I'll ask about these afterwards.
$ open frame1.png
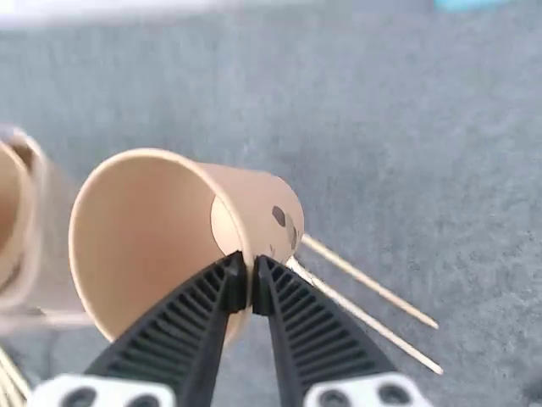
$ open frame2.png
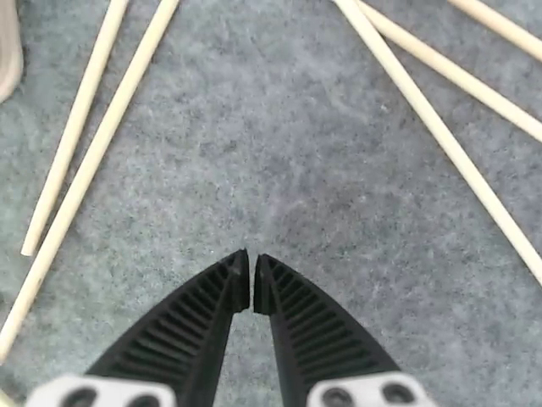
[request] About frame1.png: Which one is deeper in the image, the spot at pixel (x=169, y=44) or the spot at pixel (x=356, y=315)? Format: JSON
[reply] {"value": "spot at pixel (x=169, y=44)"}
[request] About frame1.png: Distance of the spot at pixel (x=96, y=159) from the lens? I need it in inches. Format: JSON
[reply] {"value_in": 14.2}
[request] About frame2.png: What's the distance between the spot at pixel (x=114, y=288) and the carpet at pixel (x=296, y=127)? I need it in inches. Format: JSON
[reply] {"value_in": 3.9}
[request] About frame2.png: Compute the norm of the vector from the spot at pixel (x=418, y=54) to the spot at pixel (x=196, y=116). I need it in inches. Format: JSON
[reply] {"value_in": 3.6}
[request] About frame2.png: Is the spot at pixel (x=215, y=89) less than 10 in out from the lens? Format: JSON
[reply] {"value": true}
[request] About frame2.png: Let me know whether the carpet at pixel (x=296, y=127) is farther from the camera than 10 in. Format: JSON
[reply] {"value": false}
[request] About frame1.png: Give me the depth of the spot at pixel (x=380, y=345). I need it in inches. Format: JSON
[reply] {"value_in": 12.0}
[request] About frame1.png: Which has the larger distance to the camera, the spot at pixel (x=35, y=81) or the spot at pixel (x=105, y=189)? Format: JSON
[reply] {"value": "spot at pixel (x=35, y=81)"}
